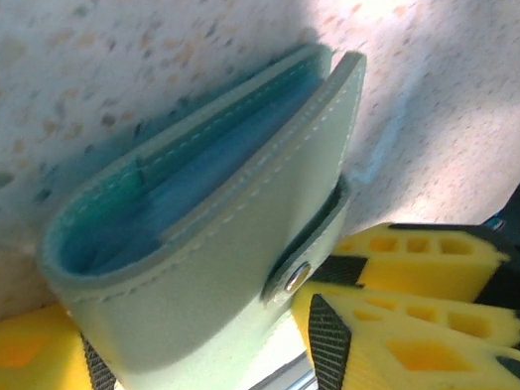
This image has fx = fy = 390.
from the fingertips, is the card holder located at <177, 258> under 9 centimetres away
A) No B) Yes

B)

